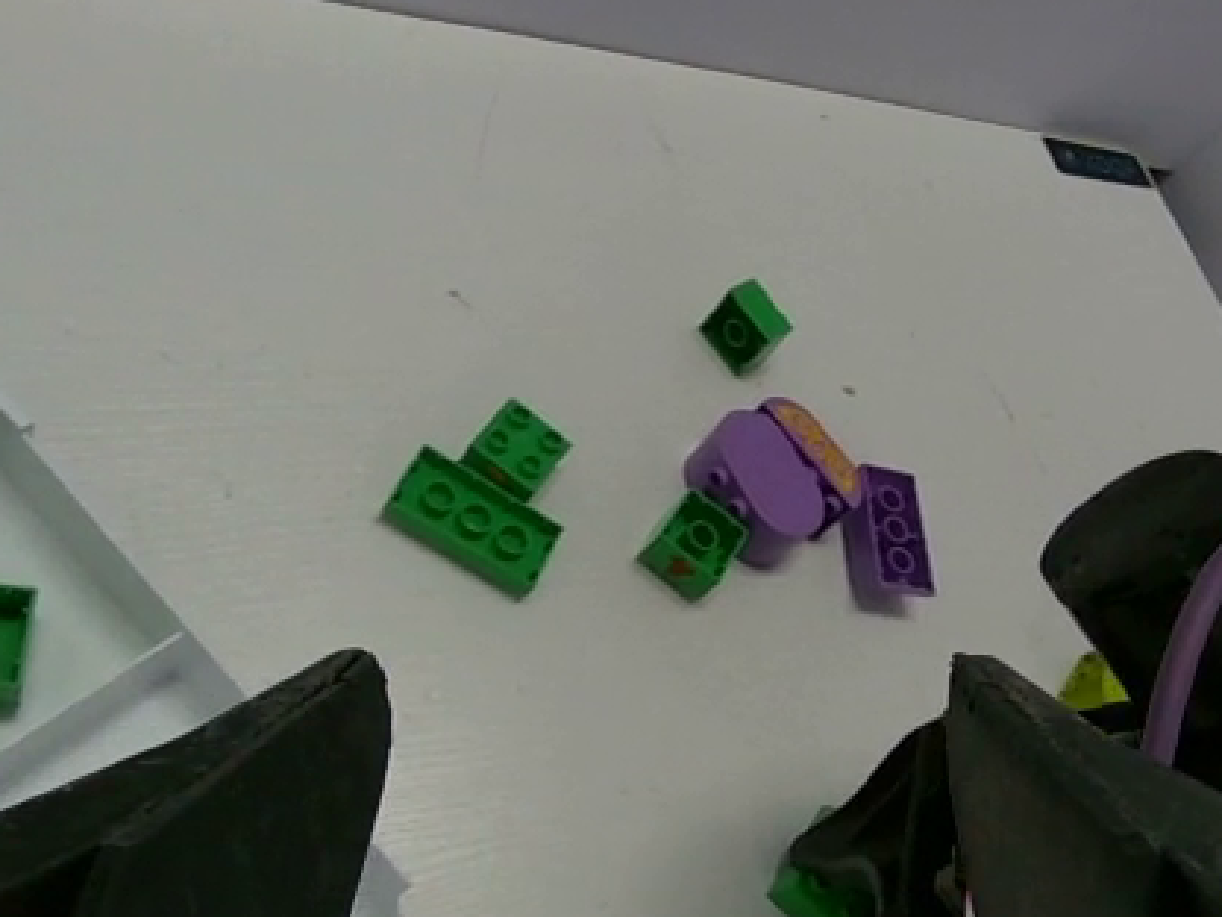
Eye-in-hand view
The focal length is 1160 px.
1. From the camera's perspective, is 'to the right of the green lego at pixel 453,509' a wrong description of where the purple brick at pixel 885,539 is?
No
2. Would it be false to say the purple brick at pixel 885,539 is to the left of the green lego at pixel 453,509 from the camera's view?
Yes
